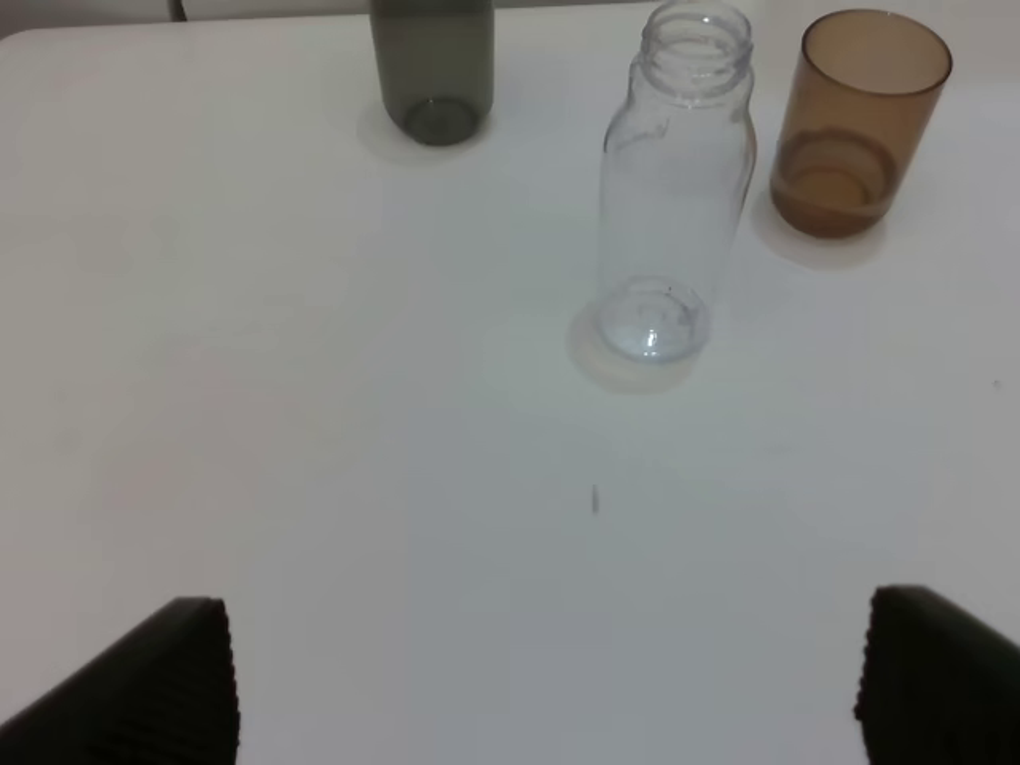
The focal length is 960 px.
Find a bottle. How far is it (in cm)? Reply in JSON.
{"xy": [681, 147], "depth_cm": 35.7}
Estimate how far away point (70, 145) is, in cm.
53.9
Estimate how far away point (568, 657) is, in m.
0.357
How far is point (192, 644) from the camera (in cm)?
10.4
